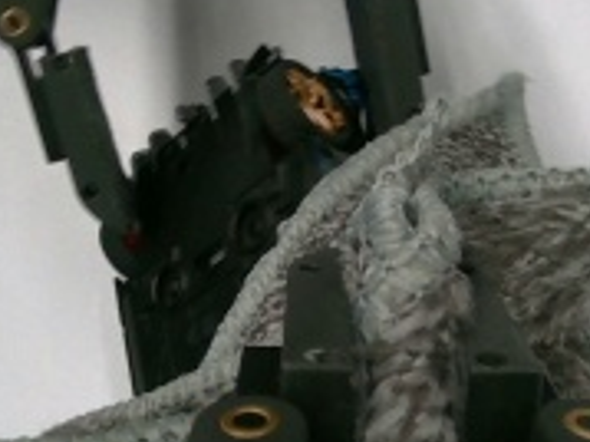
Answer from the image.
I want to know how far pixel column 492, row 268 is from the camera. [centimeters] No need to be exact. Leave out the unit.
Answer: 11
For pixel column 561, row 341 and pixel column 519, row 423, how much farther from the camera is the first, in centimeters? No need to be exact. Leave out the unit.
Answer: 4
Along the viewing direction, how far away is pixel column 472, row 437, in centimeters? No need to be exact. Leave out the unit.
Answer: 7
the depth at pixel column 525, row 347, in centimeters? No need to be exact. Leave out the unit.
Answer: 8
